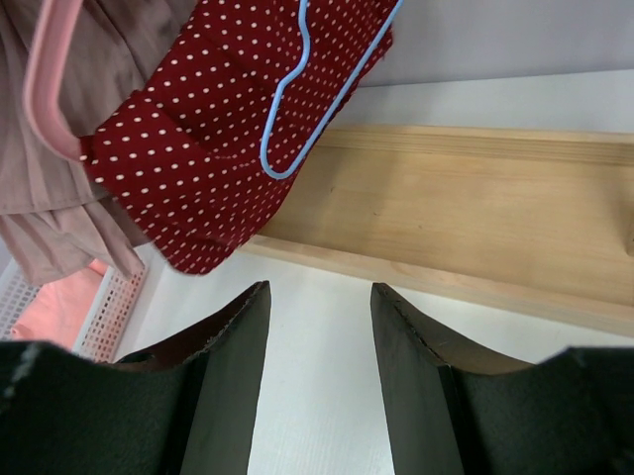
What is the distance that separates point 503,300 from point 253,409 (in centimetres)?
41.6

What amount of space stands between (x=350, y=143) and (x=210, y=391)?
0.625 meters

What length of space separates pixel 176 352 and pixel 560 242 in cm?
53.2

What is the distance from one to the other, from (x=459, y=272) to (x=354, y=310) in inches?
6.04

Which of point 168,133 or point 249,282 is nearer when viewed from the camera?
point 168,133

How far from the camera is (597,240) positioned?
0.478 metres

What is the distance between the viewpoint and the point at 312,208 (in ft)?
2.144

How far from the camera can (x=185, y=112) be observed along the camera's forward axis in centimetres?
28.9

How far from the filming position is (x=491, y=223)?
1.759ft

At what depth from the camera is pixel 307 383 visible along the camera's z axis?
0.528 m

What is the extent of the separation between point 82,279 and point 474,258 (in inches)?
25.31

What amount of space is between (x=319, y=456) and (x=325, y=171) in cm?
43.8

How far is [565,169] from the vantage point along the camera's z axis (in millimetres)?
531

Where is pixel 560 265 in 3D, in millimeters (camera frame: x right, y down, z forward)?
(300, 31, 480)

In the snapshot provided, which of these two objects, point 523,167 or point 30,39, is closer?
point 30,39

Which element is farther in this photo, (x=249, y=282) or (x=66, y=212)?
(x=249, y=282)

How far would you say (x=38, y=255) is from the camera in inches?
13.12

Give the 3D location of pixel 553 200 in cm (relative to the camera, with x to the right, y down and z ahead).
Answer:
(31.5, -5.5, 52.0)

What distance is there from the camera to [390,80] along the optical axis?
0.716 meters

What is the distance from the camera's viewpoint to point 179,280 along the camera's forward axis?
2.267 ft

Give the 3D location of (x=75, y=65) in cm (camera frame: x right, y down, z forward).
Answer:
(-18.4, -13.2, 28.8)
